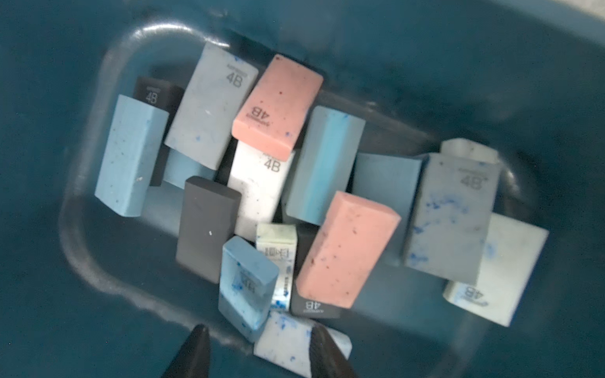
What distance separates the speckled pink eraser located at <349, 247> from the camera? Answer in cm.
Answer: 10.8
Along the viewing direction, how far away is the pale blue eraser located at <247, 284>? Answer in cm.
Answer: 10.8
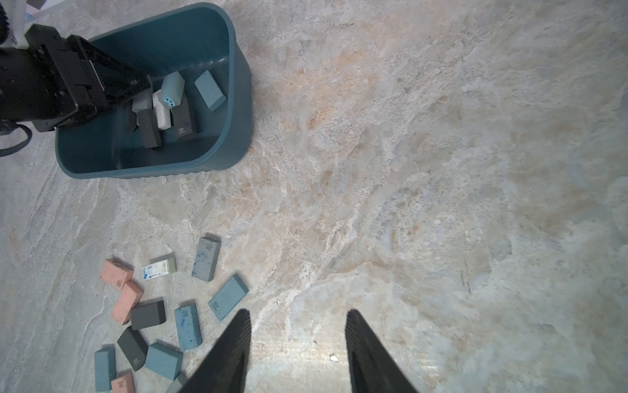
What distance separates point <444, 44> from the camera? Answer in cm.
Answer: 22.5
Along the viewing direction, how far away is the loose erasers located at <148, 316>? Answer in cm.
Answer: 27.3
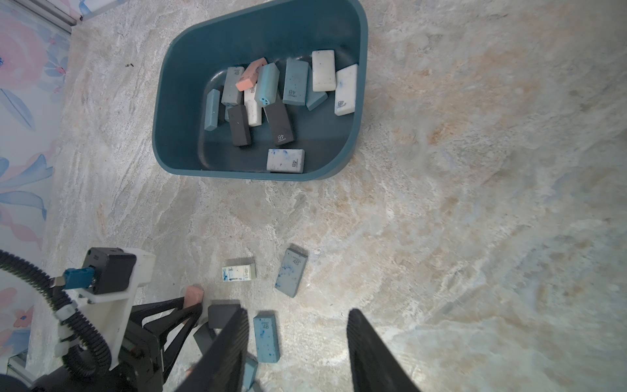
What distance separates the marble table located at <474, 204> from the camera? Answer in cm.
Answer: 19.5
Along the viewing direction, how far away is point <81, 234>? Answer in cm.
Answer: 41.6
